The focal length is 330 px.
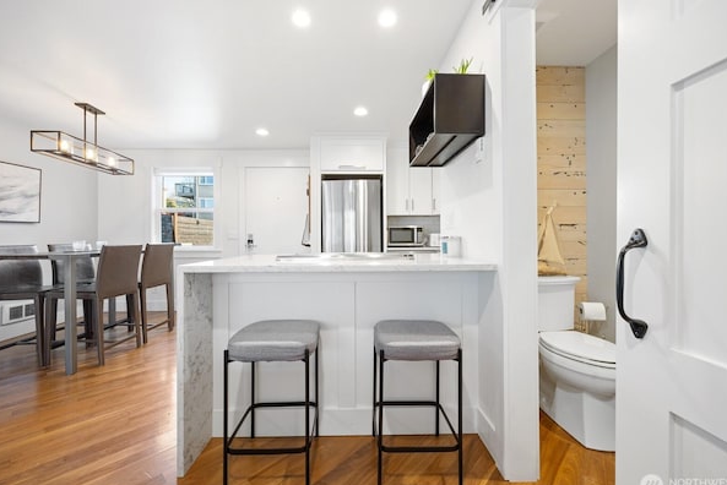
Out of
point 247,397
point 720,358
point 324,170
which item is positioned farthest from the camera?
point 324,170

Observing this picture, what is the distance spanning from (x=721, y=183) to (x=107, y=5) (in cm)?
268

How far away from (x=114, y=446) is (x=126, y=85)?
2.69 m

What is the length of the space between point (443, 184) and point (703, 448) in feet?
6.90

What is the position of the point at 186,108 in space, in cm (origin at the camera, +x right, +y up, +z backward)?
(-177, 134, -329)

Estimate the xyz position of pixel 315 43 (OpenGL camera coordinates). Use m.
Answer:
(-0.32, 1.34, -2.21)

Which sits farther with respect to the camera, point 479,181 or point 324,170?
point 324,170

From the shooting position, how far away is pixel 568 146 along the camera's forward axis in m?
2.65

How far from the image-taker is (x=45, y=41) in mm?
2127

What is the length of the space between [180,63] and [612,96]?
316 cm

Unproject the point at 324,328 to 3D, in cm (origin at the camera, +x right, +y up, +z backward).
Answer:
(-21, -46, -176)

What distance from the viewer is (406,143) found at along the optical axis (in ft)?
14.9

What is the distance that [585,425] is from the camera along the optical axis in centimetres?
171

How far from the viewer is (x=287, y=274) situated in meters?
1.74

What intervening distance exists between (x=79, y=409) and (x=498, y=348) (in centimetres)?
252

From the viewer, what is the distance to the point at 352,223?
4.06m

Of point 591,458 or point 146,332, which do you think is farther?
point 146,332

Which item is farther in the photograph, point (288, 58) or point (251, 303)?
point (288, 58)

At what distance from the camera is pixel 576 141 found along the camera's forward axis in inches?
104

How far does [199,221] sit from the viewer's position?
16.4ft

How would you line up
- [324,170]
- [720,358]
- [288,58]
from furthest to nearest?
1. [324,170]
2. [288,58]
3. [720,358]

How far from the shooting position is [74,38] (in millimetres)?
2106

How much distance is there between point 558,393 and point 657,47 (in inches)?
71.7
